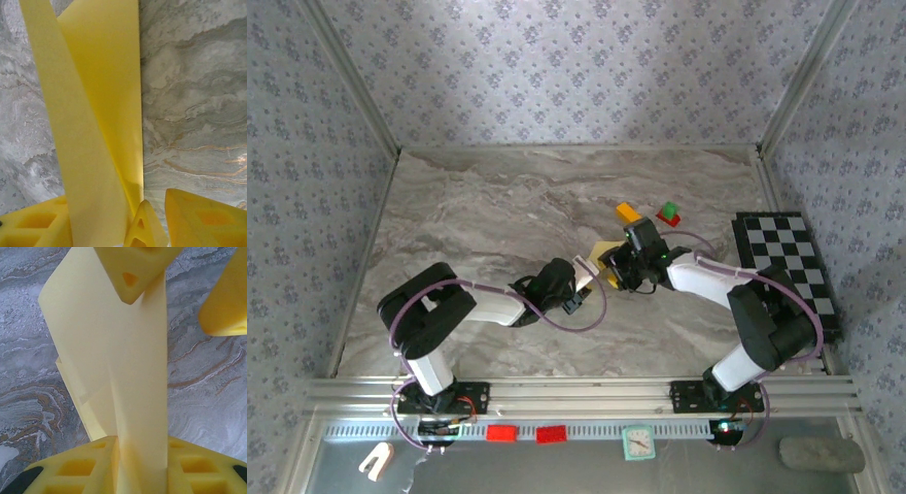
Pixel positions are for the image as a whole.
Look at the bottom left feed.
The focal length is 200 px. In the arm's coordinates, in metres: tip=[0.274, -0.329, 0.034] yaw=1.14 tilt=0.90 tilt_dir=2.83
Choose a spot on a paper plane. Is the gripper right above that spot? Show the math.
Paper plane: at (115, 360)
Spot straight below the gripper: (136, 446)
Error right in the picture: about -0.012 m
Error up in the picture: about 0.045 m
Picture right, in the arm's axes = (cos(yaw), sin(yaw)) = (cos(1.14), sin(1.14)) = (0.418, 0.909)
Picture up, in the arm's axes = (-sin(yaw), cos(yaw)) = (-0.909, 0.418)
Move = error right * picture right + error up * picture up = -0.012 * (0.418, 0.909) + 0.045 * (-0.909, 0.418) = (-0.046, 0.008) m
New position = tip + move = (0.274, -0.329) + (-0.046, 0.008) = (0.228, -0.321) m
Length of the move = sqrt((-0.046)^2 + 0.008^2) = 0.047 m
Lined up (within 0.02 m)? 0.047 >= 0.02, so no
